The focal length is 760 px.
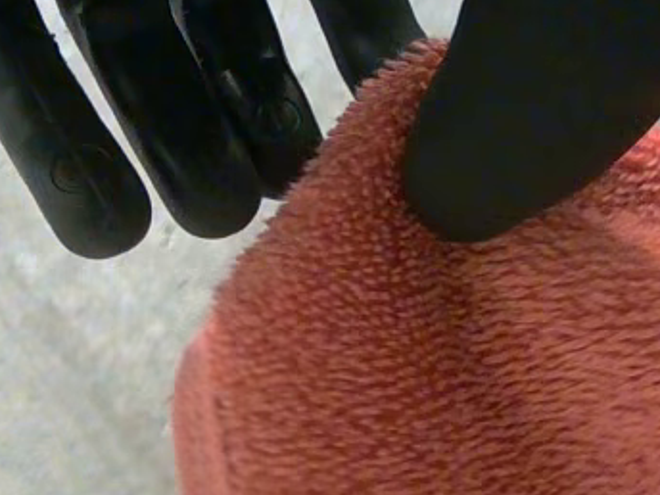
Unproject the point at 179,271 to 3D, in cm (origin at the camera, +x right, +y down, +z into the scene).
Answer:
(-16.2, 2.6, 80.5)

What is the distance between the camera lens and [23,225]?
2.473ft

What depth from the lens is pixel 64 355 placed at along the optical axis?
726 millimetres

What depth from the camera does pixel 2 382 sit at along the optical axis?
69.5 centimetres

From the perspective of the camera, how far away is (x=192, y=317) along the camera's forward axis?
2.601 ft

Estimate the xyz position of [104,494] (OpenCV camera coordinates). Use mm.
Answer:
(-211, 231, 696)

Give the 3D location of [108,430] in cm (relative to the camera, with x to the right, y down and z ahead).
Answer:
(-21.4, 17.7, 71.8)

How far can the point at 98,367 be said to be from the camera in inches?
28.97

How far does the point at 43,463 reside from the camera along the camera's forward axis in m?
0.685

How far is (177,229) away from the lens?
82.0 cm

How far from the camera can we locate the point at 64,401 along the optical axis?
0.711 metres

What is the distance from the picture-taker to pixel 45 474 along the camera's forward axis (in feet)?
2.237
